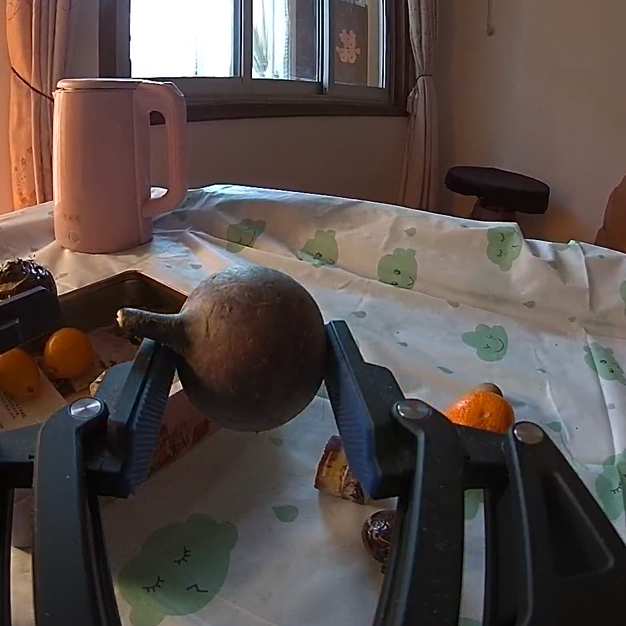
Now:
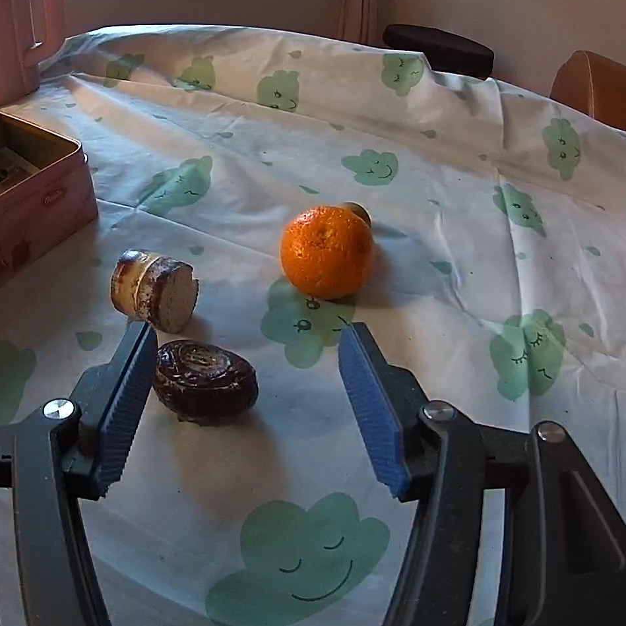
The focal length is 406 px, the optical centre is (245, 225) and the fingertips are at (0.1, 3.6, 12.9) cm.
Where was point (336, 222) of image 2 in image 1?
[491, 406]
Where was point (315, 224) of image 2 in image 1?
[475, 409]
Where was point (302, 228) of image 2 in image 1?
[465, 413]
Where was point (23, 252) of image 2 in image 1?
[202, 429]
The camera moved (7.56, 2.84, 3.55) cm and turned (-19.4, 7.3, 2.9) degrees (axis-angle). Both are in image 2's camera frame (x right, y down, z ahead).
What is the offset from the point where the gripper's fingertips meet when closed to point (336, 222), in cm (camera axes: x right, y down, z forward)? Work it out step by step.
Same point in image 1: (491, 406)
Lens distortion: too large to triangulate
Depth ≈ 18.8 cm
Right of the camera = (x - centre x) * depth / focal length = (336 - 245) * 18.8 / 406 = 4.2 cm
Down from the camera = (y - centre y) * depth / focal length = (222 - 225) * 18.8 / 406 = -0.1 cm
Offset = (right, down, depth) - fingertips = (4.2, -0.1, 18.8) - (0.1, 3.6, 12.9) = (4.1, -3.7, 5.9) cm
If I closed now, would that point be between the fingertips? no
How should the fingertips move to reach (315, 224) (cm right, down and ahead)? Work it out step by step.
Same point in image 1: (475, 409)
Lens distortion: too large to triangulate
Depth ≈ 19.0 cm
Right of the camera = (x - centre x) * depth / focal length = (315 - 245) * 19.0 / 406 = 3.3 cm
Down from the camera = (y - centre y) * depth / focal length = (224 - 225) * 19.0 / 406 = 0.0 cm
Offset = (right, down, depth) - fingertips = (3.3, 0.0, 19.0) - (0.1, 3.6, 12.9) = (3.2, -3.6, 6.1) cm
If I closed now, would that point be between the fingertips? no
